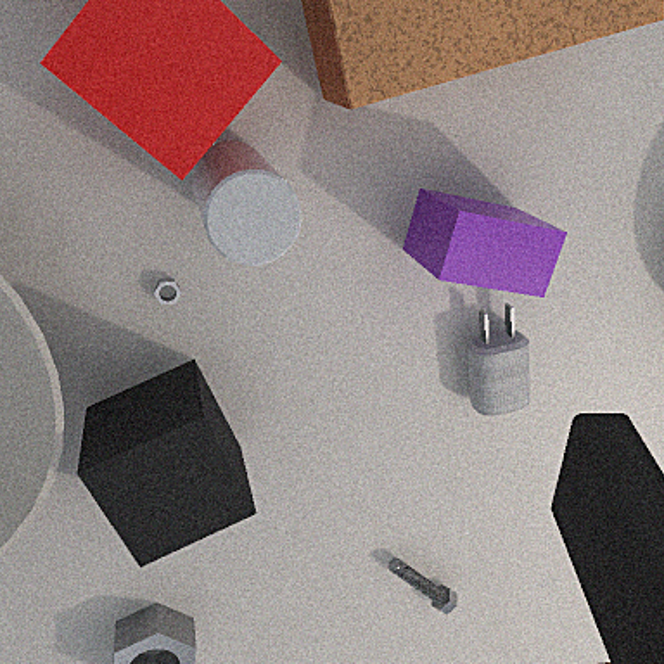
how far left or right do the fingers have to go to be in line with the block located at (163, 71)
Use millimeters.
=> left 33 mm
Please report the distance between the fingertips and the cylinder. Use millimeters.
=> about 131 mm
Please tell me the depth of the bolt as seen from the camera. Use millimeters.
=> about 378 mm
